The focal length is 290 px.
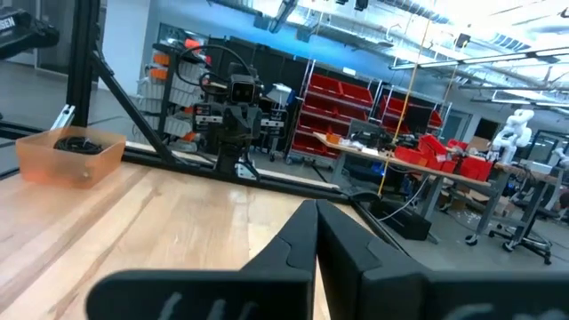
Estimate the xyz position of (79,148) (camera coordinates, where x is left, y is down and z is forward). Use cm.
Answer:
(41.7, -2.7, 57.8)

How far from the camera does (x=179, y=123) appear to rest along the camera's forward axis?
2652 mm

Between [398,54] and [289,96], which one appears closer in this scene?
[289,96]

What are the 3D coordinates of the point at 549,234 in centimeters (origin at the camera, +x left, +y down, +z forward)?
(-383.1, 105.8, 414.3)

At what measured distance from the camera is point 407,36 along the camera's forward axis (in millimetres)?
5078

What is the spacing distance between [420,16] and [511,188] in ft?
9.379

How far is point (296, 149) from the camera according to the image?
4608 mm

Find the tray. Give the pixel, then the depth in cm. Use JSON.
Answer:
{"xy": [40, 160], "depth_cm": 48.3}

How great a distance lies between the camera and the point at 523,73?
4.998 metres

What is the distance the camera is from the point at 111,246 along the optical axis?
1.256 feet

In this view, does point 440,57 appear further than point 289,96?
Yes

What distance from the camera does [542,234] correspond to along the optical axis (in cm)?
403.0

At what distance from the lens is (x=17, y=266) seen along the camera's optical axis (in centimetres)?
31.1

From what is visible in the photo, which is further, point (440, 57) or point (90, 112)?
point (440, 57)

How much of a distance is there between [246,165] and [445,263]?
2.477 metres

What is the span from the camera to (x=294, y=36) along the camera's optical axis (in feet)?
16.755

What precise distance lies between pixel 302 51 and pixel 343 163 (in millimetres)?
2918

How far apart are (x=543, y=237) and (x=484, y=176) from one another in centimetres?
161.9
